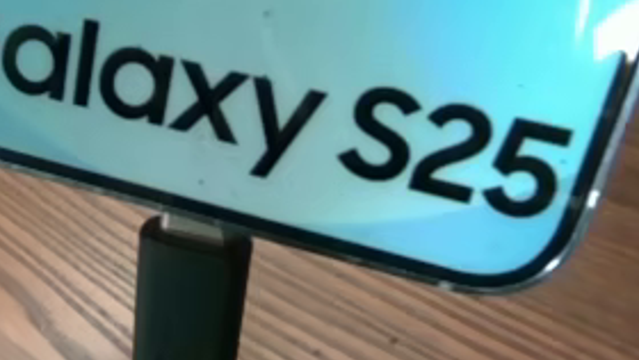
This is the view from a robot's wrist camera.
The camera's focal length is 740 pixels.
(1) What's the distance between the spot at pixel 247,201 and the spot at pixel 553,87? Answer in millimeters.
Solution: 29 mm or so.
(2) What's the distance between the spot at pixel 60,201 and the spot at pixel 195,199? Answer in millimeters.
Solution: 343 mm or so.
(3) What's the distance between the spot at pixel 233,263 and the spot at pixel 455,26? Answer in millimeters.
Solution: 34 mm or so.
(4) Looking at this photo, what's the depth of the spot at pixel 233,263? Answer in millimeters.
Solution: Approximately 82 mm.
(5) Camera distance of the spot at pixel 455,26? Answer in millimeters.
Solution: I'd estimate 68 mm.
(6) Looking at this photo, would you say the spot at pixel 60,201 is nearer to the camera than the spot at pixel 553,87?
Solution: No
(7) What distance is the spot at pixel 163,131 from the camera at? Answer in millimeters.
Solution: Roughly 72 mm.
